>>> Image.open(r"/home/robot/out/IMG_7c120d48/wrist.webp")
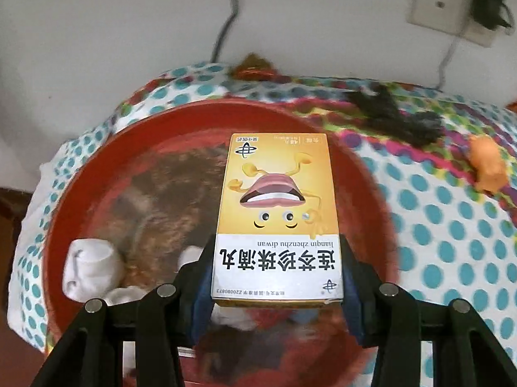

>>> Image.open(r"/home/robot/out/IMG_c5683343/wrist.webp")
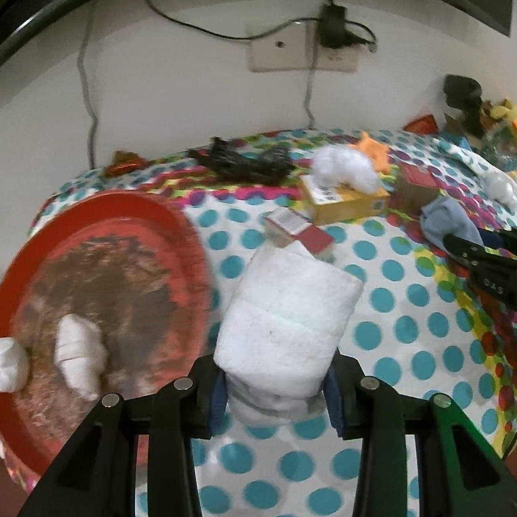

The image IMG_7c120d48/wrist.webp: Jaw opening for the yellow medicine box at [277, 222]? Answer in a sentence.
My estimate is 53 mm.

